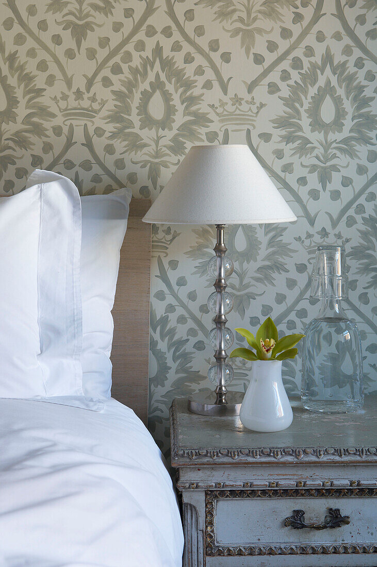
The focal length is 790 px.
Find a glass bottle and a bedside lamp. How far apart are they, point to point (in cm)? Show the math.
Glass bottle: at (331, 342), depth ≈ 141.1 cm
Bedside lamp: at (220, 205), depth ≈ 126.5 cm
Offset across the image ≈ 30.9 cm
Depth offset = 141.1 − 126.5 = 14.6 cm
Distance = √(offset across the image² + depth offset²) = √(30.9² + 14.6²) = 34.2 cm
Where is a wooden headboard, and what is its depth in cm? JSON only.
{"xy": [133, 313], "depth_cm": 146.2}
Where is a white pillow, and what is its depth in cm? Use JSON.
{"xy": [98, 281], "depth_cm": 137.9}
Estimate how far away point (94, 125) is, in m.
1.485
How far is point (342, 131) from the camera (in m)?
1.488
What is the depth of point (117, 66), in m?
1.472
